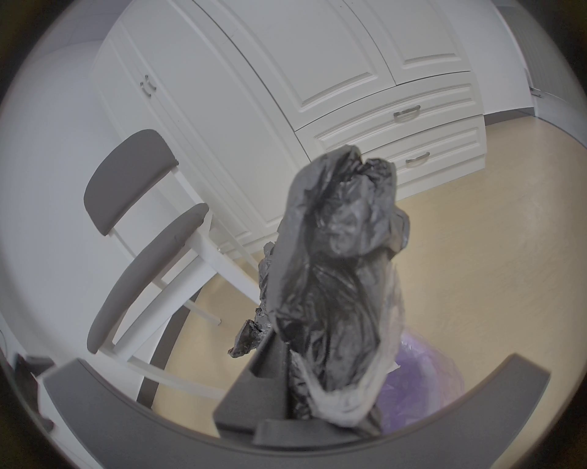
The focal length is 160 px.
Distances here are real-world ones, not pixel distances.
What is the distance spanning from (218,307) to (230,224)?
0.45 meters

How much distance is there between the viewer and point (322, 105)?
43.5 cm

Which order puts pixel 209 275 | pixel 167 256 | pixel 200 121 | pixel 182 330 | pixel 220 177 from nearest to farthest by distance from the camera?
pixel 167 256
pixel 209 275
pixel 200 121
pixel 220 177
pixel 182 330

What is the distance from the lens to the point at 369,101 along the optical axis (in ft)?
1.30

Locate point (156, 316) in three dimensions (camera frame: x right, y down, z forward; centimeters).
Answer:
(-22.6, 13.5, 19.0)

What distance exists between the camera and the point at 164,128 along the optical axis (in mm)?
507

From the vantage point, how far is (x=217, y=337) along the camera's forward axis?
1.925ft

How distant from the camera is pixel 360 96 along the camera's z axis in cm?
39.3

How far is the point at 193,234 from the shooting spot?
0.643ft

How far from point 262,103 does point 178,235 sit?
537 mm

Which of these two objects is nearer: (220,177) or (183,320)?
(220,177)

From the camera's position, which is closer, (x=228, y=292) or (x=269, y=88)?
(x=269, y=88)

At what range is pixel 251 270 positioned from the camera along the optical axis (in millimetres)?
857

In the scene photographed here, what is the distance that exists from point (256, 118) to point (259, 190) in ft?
0.98

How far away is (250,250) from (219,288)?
0.30 m

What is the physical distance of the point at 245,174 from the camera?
2.096 feet

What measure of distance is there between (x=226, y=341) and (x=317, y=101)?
0.96m

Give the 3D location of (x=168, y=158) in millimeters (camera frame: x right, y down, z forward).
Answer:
(-402, -247, 397)

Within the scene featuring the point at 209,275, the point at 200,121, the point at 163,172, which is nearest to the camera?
the point at 209,275

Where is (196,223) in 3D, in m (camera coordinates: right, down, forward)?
(-0.132, -0.016, 0.195)

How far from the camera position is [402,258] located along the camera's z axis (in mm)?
438

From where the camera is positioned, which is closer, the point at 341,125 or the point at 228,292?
the point at 341,125

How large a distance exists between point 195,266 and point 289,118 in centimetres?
54.1
